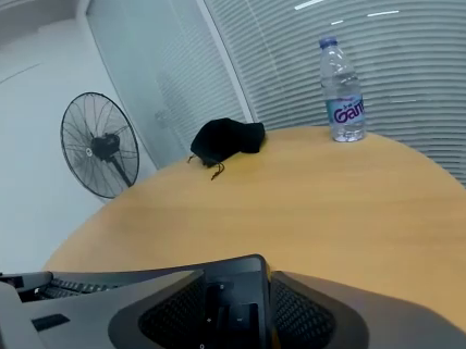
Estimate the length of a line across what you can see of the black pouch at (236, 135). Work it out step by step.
Real size ~ 22.1 cm
Edge pixels: (190, 150), (264, 127)
Apparent size = sqrt((264 - 190)**2 + (150 - 127)**2) = 77 px
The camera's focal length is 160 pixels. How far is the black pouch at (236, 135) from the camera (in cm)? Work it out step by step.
Depth = focal length * real size / apparent size = 160 * 22.1 / 77 = 45.9 cm
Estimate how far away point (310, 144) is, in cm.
32.0
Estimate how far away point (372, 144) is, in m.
0.231
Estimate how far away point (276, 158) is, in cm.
31.9
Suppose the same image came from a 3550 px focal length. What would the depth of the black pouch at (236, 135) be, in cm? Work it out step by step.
Depth = focal length * real size / apparent size = 3550 * 22.1 / 77 = 1018.9 cm
